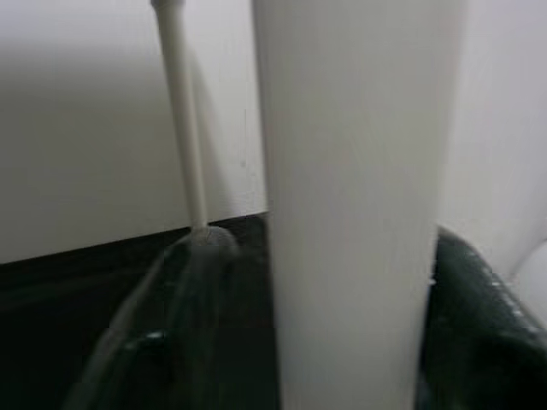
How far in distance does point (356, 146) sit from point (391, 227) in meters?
0.016

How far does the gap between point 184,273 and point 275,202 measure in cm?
2.5

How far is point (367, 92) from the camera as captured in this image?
0.056 meters

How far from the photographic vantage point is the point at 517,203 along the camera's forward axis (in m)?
0.856

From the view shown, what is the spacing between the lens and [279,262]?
0.219 ft

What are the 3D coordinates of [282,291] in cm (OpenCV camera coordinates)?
(0.2, 1.8, 6.8)

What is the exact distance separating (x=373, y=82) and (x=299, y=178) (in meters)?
0.020

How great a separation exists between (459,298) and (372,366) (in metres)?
0.022

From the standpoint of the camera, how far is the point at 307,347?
0.071 metres

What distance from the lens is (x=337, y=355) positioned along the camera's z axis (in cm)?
6.9

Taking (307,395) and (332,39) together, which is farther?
(307,395)

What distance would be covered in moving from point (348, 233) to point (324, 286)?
11 mm

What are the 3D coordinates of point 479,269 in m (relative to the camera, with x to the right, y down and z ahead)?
(0.039, 0.013, 0.065)

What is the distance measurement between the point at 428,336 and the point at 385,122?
43mm

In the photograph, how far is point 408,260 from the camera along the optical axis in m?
0.063

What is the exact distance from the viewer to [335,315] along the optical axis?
66mm

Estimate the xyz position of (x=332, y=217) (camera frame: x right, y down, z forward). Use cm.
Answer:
(1.0, 0.3, 6.1)

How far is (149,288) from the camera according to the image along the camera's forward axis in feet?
0.219

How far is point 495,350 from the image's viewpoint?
0.057 meters
